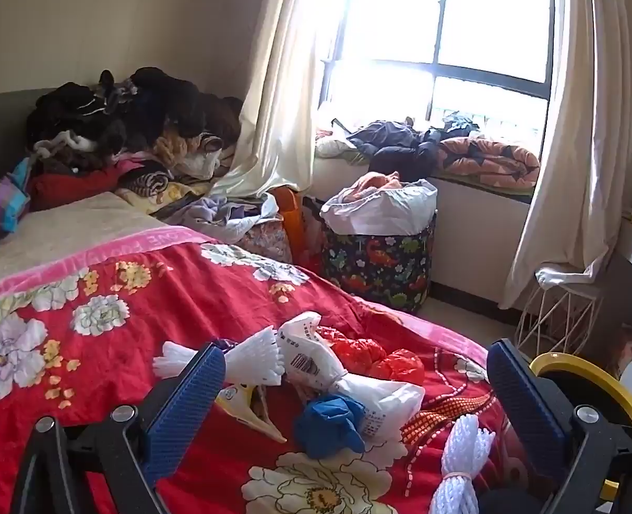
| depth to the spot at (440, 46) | 1.9 metres |
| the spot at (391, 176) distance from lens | 1.5 metres |
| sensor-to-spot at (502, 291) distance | 1.5 metres |
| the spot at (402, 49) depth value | 2.1 metres |
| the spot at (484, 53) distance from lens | 1.8 metres |
